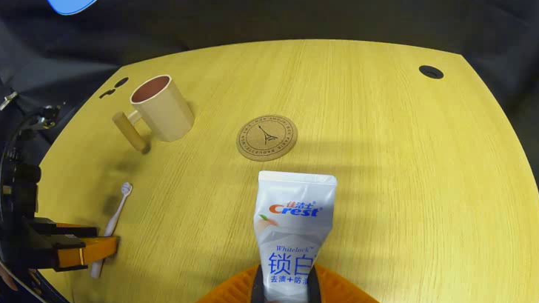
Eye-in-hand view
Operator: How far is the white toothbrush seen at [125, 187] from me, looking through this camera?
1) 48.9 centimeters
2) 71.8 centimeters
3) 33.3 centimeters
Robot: 3
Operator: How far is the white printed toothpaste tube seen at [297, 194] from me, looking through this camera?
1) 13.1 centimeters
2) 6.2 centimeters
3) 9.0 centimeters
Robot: 1
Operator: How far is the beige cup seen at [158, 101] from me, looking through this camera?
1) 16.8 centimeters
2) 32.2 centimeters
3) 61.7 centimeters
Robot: 2
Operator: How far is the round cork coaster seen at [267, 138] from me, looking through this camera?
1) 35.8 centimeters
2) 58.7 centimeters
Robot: 1
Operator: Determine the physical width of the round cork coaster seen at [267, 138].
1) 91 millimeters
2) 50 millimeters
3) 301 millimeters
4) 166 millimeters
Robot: 1
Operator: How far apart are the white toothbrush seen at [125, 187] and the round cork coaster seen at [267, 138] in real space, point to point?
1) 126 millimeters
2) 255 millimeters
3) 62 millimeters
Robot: 2
